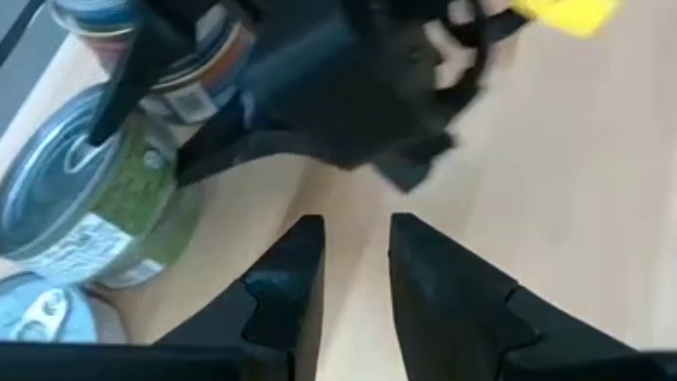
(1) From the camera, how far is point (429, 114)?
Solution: 15.2 cm.
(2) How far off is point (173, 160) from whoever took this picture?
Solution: 23.5 cm.
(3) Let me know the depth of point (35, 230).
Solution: 22.6 cm.
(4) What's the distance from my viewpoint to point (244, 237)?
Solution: 27.9 cm.
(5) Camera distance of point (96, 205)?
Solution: 21.8 cm.
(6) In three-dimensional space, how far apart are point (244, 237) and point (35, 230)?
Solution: 9.6 cm.
